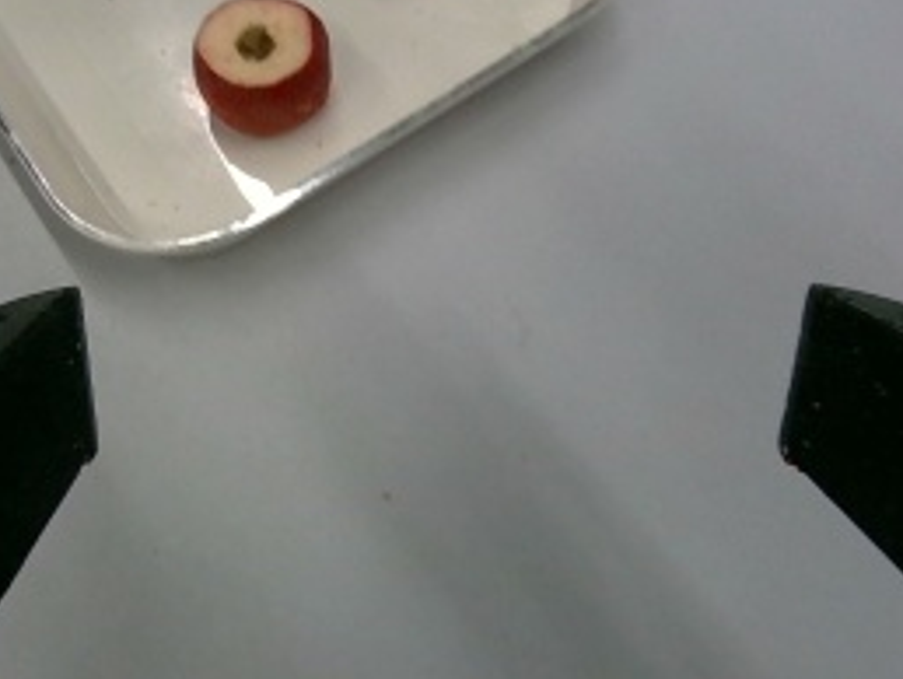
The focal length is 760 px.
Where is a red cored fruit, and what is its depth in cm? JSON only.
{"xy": [260, 50], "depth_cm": 17.1}
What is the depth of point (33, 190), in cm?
17.5
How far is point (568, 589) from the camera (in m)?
0.140
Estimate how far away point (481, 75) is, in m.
0.165
